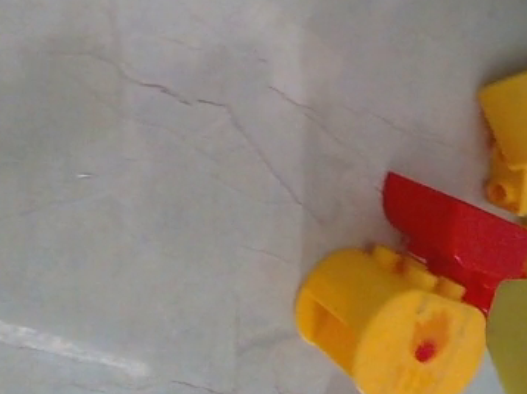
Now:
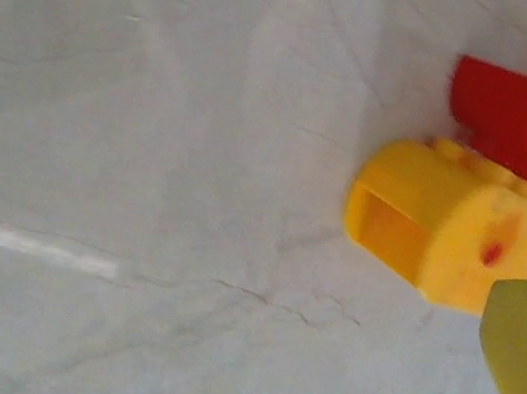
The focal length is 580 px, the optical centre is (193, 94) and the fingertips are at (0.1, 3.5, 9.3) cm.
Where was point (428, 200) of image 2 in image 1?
[356, 306]
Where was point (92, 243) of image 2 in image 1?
[68, 354]
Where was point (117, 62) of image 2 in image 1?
[79, 209]
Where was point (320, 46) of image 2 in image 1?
[252, 179]
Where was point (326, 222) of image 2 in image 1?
[279, 325]
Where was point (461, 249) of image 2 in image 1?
[392, 349]
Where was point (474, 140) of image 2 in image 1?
[412, 245]
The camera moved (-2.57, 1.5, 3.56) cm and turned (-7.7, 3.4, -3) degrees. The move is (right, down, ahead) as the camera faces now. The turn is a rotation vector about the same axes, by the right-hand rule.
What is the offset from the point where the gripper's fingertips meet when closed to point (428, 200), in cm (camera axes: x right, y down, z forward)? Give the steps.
Same point in image 1: (356, 306)
Lens distortion: small
With the camera's turn undone = (356, 306) rotated by (7.7, -3.4, 3) degrees = (305, 226)
Parallax in x = 305 − 428 = -123 px
Pixels from centre = 305 − 193 = 112 px
Depth = (focal length × move right − pixels from centre × move ahead) / parallax = (580 × (-2.57) − 112 × 3.56) / (-123) = (-1490.6 − 398.72) / (-123) = -1889.32 / (-123) = 15.4 cm
Right of the camera = (x − centre x) × depth / focal length = (428 − 193) × 15.4 / 580 = 6.2 cm
Down from the camera = (y − centre y) × depth / focal length = (200 − 94) × 15.4 / 580 = 2.8 cm
Offset = (right, down, depth) − fingertips = (6.2, 2.8, 15.4) − (0.1, 3.5, 9.3) = (6.1, -0.7, 6.1) cm
Is that point where the fingertips would close? no
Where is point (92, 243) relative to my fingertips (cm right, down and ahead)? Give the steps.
Same point in image 1: (68, 354)
Lens distortion: small
With the camera's turn undone = (68, 354) rotated by (7.7, -3.4, 3) degrees = (27, 261)
Parallax in x = 27 − 92 = -65 px
Pixels from centre = 27 − 193 = -166 px
Depth = (focal length × move right − pixels from centre × move ahead) / parallax = (580 × (-2.57) − (-166) × 3.56) / (-65) = (-1490.6 − (-590.96)) / (-65) = -899.64 / (-65) = 13.8 cm
Right of the camera = (x − centre x) × depth / focal length = (92 − 193) × 13.8 / 580 = -2.4 cm
Down from the camera = (y − centre y) × depth / focal length = (243 − 94) × 13.8 / 580 = 3.5 cm
Offset = (right, down, depth) − fingertips = (-2.4, 3.5, 13.8) − (0.1, 3.5, 9.3) = (-2.5, 0.0, 4.5) cm
Is that point where the fingertips would close? no
